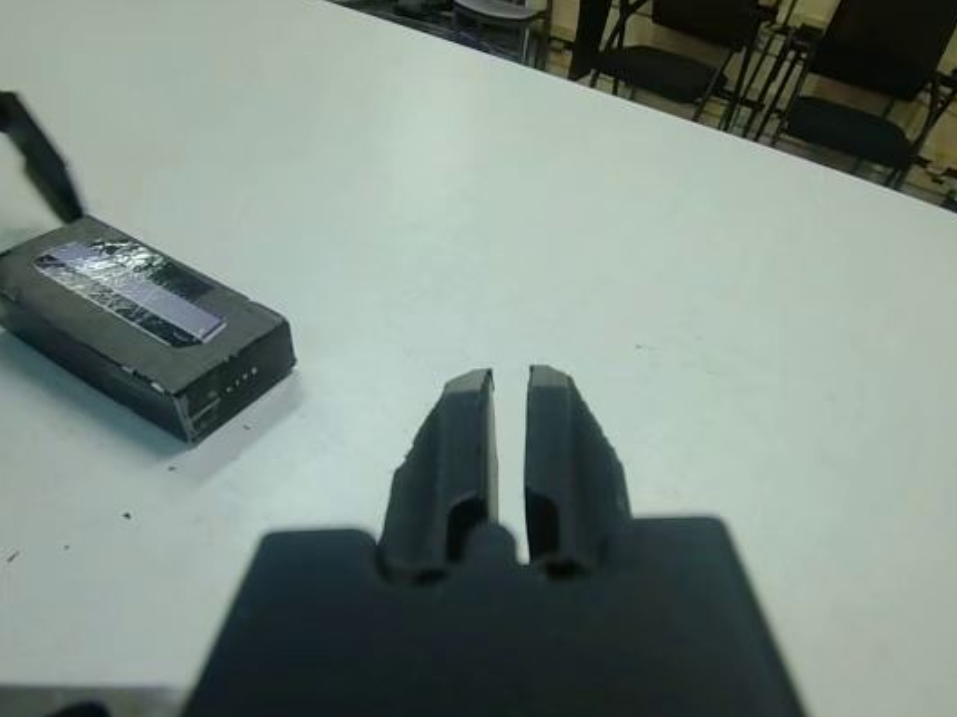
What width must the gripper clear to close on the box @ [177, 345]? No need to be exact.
6 centimetres

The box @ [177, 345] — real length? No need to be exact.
12 centimetres

